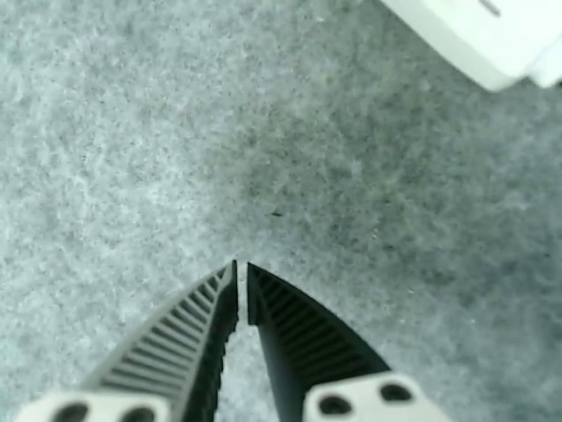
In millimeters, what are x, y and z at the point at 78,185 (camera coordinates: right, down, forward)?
(-79, -10, 157)

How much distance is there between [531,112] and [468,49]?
2.9 cm

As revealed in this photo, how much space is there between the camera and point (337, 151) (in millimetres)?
130

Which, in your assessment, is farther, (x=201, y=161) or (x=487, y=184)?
(x=201, y=161)

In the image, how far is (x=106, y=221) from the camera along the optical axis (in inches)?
6.12

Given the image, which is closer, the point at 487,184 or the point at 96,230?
the point at 487,184

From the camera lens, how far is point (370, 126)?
12.7 cm

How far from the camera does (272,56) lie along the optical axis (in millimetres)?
132

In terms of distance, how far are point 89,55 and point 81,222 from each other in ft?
0.210

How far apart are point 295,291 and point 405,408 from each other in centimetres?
4.4

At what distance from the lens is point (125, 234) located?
15.4cm

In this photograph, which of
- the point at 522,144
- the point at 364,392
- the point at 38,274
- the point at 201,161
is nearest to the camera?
the point at 364,392

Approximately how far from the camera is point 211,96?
13.9 centimetres

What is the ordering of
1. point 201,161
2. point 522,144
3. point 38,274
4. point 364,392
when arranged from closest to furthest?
point 364,392
point 522,144
point 201,161
point 38,274

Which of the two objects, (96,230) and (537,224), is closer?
(537,224)

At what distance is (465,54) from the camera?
10.8cm

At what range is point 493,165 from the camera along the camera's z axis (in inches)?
4.70

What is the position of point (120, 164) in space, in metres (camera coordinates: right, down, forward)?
(-0.060, -0.018, 0.151)

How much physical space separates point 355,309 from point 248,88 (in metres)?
0.083

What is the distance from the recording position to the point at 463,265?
0.124 meters

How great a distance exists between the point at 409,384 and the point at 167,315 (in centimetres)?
5.7

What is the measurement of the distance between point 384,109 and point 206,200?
0.225 ft

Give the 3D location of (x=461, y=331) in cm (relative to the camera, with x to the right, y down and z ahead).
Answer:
(5.8, 3.8, 12.6)
